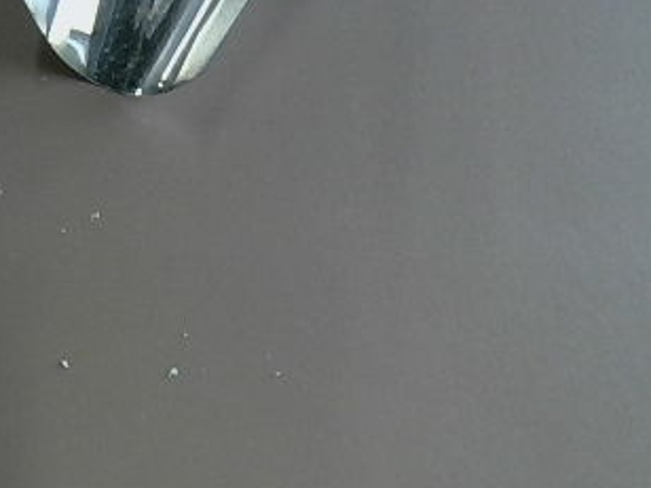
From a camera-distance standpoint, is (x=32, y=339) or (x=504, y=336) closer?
(x=32, y=339)

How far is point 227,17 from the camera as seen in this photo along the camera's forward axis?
35.4 centimetres

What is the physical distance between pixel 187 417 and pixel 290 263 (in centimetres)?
6.8

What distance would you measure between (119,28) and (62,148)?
0.048 meters

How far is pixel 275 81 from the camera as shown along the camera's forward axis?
1.206 feet

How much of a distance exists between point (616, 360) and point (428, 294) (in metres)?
0.075

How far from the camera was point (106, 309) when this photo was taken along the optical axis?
351 mm

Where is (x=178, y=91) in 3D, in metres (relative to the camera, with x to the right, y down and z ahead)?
(-0.054, -0.056, 0.362)

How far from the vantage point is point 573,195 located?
0.379 meters

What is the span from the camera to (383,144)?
371mm

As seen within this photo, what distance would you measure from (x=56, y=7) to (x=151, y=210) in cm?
7.8

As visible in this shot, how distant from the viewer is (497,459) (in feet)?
1.197

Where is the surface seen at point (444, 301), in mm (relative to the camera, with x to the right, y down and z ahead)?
(44, 21, 368)

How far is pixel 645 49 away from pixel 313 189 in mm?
137

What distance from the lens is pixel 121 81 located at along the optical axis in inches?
13.75

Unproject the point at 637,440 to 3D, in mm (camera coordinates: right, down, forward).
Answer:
(116, 74, 373)

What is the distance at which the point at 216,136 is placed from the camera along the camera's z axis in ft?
1.190

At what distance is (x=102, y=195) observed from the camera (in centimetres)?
35.5

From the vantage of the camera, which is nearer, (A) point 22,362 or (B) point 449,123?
(A) point 22,362

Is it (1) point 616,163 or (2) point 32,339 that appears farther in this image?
(1) point 616,163
